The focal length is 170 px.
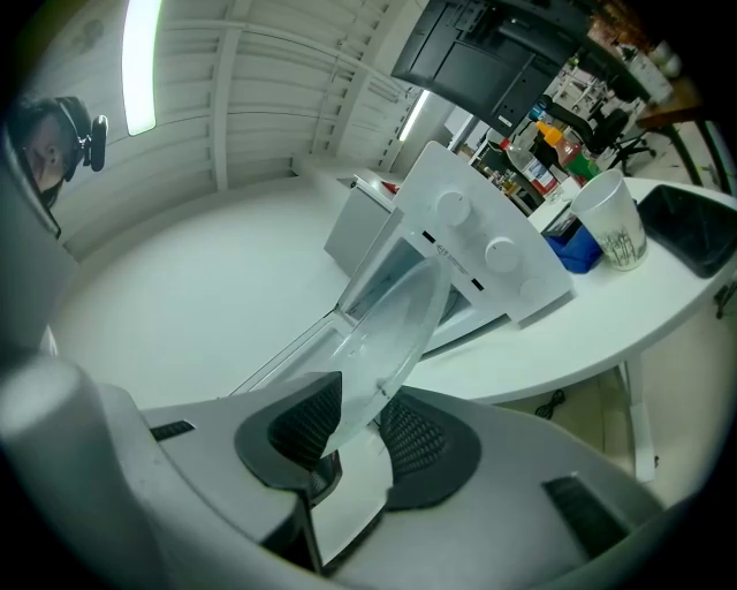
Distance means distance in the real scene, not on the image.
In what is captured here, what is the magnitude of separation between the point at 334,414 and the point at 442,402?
2.56 inches

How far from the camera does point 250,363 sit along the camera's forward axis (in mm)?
758

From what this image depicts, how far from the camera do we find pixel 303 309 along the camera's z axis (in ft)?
3.410

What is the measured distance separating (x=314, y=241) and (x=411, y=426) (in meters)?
1.473

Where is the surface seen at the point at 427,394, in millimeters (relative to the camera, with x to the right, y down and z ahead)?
(32, 52, 80)

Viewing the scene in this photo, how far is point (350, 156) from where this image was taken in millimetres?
2363

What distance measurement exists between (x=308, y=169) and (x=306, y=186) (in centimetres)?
20.3

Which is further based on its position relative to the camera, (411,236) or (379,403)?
(411,236)

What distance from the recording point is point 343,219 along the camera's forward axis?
1035 mm

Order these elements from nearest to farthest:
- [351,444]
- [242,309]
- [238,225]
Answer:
[351,444] → [242,309] → [238,225]

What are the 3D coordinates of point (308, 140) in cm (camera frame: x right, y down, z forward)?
(-73.8, -194.5, 174.6)

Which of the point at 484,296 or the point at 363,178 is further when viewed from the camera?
the point at 363,178

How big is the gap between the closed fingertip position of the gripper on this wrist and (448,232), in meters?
0.201

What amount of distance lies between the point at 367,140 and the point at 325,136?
2.908ft

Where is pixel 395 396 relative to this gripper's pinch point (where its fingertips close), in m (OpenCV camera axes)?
(0.023, 0.003, -0.022)

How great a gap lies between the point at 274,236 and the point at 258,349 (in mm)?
884

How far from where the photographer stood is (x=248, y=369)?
2.422 feet

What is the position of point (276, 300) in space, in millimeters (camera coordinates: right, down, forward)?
(-547, 47, 1005)

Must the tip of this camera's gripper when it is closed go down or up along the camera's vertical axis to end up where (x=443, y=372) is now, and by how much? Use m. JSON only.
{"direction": "down", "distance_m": 0.097}

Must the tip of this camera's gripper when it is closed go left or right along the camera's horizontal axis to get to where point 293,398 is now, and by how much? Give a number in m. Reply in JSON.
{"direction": "left", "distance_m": 0.026}

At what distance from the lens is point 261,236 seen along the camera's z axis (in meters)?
1.216

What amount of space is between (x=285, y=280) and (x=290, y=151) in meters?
1.826

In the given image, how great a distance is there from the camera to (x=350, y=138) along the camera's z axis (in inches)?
83.59

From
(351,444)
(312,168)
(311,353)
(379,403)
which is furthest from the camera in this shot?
(312,168)

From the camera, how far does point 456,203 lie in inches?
6.62

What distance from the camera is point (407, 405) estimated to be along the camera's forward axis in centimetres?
7.5

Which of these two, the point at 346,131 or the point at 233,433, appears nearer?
the point at 233,433
